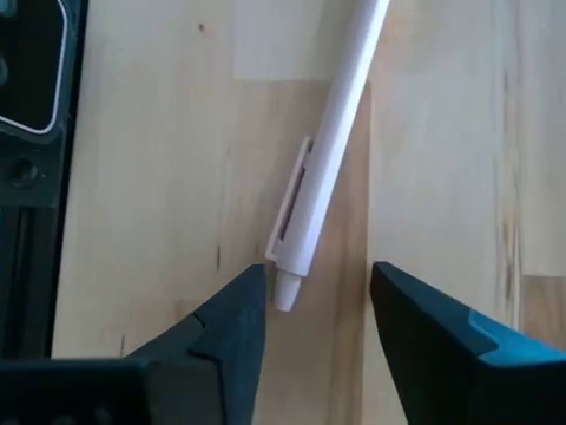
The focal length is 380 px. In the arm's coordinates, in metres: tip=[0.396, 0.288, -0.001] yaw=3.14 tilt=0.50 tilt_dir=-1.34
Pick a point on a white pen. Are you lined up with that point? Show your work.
White pen: at (290, 248)
Where the gripper would land: (324, 278)
Gap right in the picture ≈ -0.009 m
Gap up in the picture ≈ 0.008 m
Picture right, in the arm's axes = (cos(yaw), sin(yaw)) = (cos(3.14), sin(3.14)) = (-1.000, 0.002)
Picture up, in the arm's axes = (-sin(yaw), cos(yaw)) = (-0.002, -1.000)
Move = gap right · picture right + gap up · picture up = -0.009 · (-1.000, 0.002) + 0.008 · (-0.002, -1.000) = (0.009, -0.008) m
New position = tip + move = (0.396, 0.288) + (0.009, -0.008) = (0.405, 0.280) m
Length of the move = √(0.009² + (-0.008)²) = 0.012 m
Lined up (within 0.02 m)? 0.012 < 0.02, so yes
